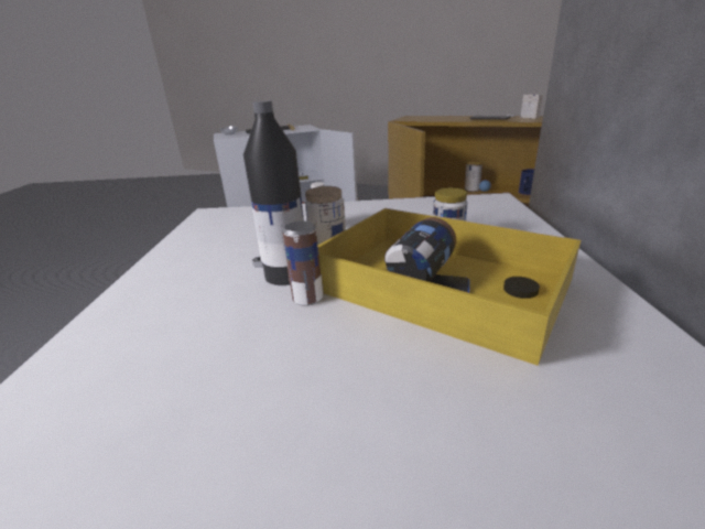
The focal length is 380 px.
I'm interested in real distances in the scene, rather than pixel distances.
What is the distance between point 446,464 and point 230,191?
6.844ft

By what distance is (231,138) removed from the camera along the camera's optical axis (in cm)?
209.6

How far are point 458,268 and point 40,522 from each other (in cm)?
65.4

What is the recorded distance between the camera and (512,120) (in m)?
1.56

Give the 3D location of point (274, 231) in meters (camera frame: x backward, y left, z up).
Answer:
(-0.660, 0.133, 0.056)

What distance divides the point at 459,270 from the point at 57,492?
0.63 metres

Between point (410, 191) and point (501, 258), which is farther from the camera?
point (410, 191)

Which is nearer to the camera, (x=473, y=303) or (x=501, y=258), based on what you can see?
(x=473, y=303)

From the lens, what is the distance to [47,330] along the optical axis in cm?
205.6

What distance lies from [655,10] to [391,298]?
658 mm

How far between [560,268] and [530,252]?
0.06 metres

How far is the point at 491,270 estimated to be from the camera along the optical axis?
2.339 feet

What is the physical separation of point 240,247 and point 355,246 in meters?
0.28

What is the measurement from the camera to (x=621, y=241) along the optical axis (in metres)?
0.76

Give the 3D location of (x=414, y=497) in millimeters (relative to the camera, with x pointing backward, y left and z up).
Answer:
(-348, -56, -211)

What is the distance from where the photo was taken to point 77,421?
44.7cm

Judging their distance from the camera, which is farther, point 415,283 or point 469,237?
point 469,237

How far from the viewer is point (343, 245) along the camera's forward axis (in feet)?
2.40

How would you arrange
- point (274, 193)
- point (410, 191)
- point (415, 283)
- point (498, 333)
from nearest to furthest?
point (498, 333) < point (415, 283) < point (274, 193) < point (410, 191)

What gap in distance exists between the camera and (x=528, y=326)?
1.558 ft

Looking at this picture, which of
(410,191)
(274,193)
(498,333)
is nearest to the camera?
(498,333)

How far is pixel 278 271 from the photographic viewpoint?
696 mm

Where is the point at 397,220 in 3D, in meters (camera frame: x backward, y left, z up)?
(-0.832, -0.097, 0.094)
